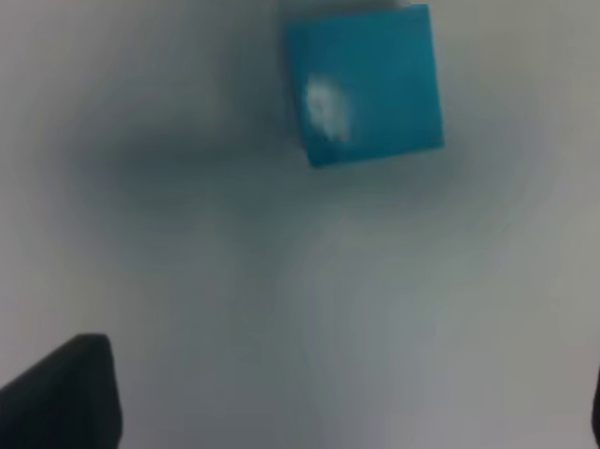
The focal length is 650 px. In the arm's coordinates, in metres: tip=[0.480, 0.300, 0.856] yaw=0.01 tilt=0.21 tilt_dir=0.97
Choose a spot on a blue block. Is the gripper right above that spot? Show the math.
Blue block: pixel (362, 68)
Where the gripper would land: (318, 212)
Gap right in the picture: about 0.011 m
Gap up in the picture: about 0.051 m
Picture right, in the arm's axes = (cos(yaw), sin(yaw)) = (cos(0.01), sin(0.01)) = (1.000, 0.010)
Picture up, in the arm's axes = (-sin(yaw), cos(yaw)) = (-0.010, 1.000)
Move = gap right * picture right + gap up * picture up = 0.011 * (1.000, 0.010) + 0.051 * (-0.010, 1.000) = (0.010, 0.051) m
New position = tip + move = (0.480, 0.300) + (0.010, 0.051) = (0.490, 0.351) m
Distance to move = sqrt(0.010^2 + 0.051^2) = 0.052 m
Lined up (within 0.02 m)? 0.052 >= 0.02, so no
